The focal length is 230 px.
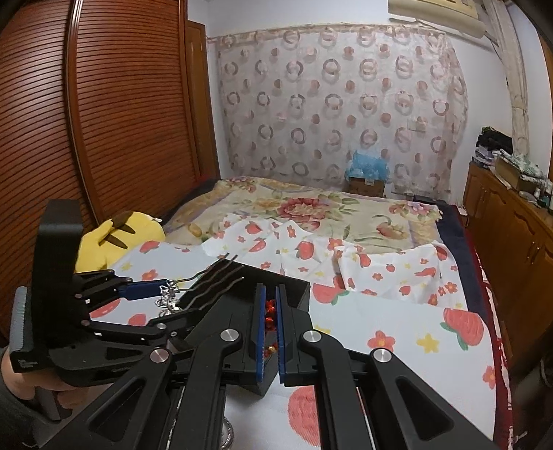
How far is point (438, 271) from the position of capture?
60.0 centimetres

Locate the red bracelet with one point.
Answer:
(271, 311)

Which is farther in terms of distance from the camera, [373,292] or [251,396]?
[373,292]

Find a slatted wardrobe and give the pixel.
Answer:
[89, 117]

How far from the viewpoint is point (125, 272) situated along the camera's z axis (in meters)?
0.363

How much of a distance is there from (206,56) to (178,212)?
1.790 meters

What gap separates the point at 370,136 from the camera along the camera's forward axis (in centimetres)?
172.6

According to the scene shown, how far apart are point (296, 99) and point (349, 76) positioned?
0.525 metres

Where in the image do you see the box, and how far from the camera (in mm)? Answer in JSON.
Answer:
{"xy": [297, 289], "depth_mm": 252}

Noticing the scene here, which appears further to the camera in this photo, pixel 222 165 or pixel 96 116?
pixel 222 165

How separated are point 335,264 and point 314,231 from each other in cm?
28.4

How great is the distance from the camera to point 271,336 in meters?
0.159

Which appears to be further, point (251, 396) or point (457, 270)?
point (457, 270)

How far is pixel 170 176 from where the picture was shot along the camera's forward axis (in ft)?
3.644

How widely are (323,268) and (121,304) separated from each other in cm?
59.1

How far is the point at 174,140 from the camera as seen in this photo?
1090 millimetres

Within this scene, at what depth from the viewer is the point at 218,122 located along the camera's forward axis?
213.5cm

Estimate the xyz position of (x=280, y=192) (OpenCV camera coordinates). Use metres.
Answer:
(0.027, -0.195, 1.356)

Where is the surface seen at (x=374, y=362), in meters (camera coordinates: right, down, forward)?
(0.033, 0.045, 0.059)

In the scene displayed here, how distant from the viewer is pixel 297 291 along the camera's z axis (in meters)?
0.253
